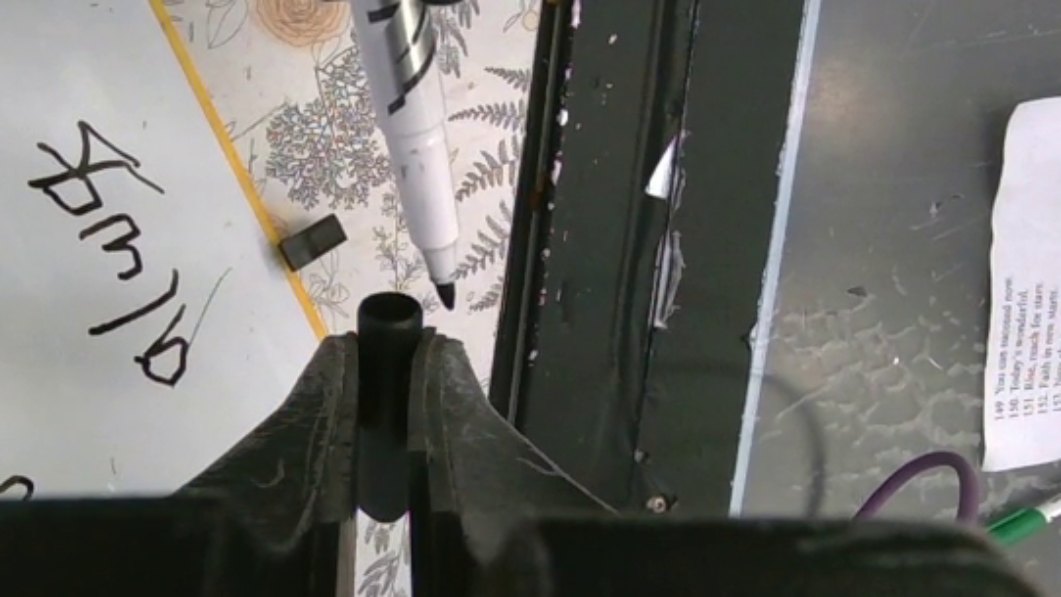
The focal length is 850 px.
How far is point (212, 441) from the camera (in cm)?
29.3
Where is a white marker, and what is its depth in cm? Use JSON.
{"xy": [414, 126], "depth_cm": 11.5}
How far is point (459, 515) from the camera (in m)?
0.073
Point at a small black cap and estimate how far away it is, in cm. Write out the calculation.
Location: (388, 327)
Opposite edges: (388, 521), (390, 292)
Apparent span = √((390 - 388)² + (521 - 292)²) = 229 px
True span ≈ 3.7 cm
Distance from the camera = focal length · true span / apparent span = 850 · 3.7 / 229 = 13.7 cm
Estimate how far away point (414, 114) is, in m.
0.114
